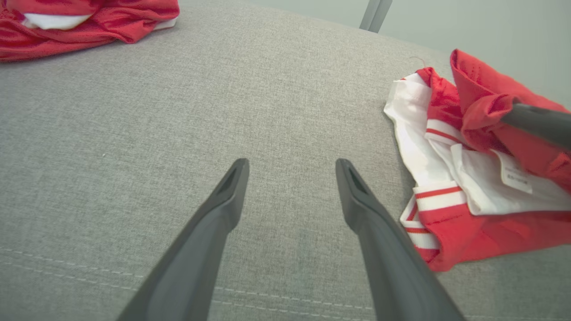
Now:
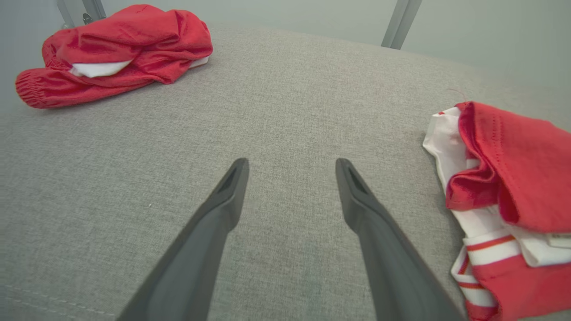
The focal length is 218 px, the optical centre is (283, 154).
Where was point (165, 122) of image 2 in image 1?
[124, 78]
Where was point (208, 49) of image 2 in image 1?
[175, 10]
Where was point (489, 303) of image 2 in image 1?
[432, 245]
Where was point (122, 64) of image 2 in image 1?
[80, 18]
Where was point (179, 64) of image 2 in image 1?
[143, 23]
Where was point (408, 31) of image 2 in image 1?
[384, 19]
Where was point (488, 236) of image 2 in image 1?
[437, 186]
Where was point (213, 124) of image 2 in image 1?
[175, 82]
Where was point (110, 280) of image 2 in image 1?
[58, 226]
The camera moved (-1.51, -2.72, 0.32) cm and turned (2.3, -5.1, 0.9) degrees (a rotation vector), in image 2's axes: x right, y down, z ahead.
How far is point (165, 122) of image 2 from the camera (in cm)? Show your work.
In image 1: (124, 78)
Lens distortion: small
Without the rotation = (124, 78) rotated by (-2.3, 5.1, -0.9) degrees = (153, 94)
Disparity in y = 94 - 122 = -28 px
Pixels from centre = 94 - 154 = -60 px
Depth = (focal length × move down - pixels from centre × move ahead) / disparity = (218 × (-2.72) - (-60) × 0.32) / (-28) = (-592.96 - (-19.2)) / (-28) = -573.76 / (-28) = 20.5 cm
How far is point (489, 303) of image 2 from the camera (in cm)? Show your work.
In image 1: (432, 245)
Lens distortion: too large to triangulate
Depth ≈ 12.3 cm
